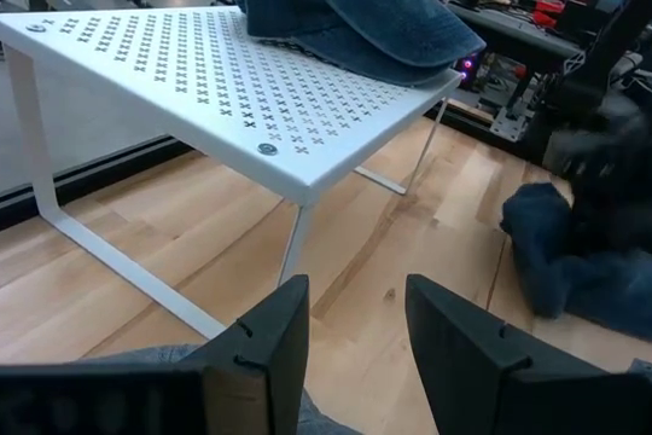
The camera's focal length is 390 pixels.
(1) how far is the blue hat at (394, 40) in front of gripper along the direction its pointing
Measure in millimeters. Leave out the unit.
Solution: 235
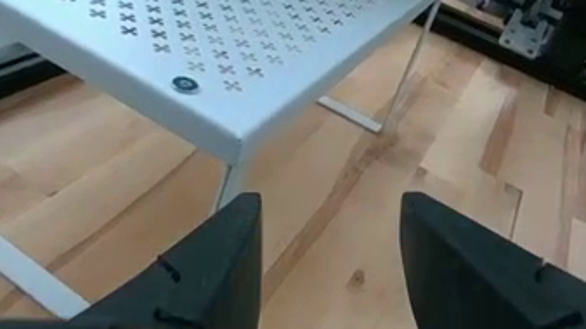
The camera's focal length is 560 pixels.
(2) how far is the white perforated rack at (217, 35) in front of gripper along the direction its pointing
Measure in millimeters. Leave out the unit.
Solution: 129
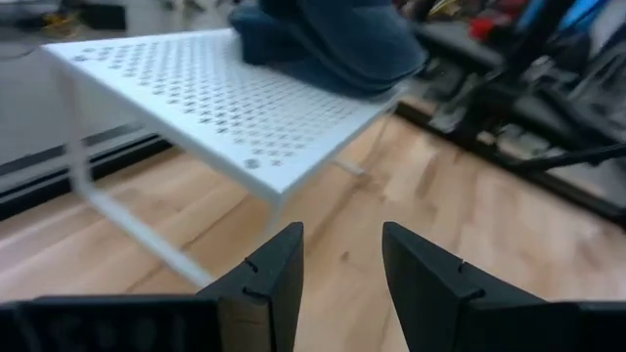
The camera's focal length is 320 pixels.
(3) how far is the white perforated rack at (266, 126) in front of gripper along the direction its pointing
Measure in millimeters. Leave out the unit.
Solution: 146
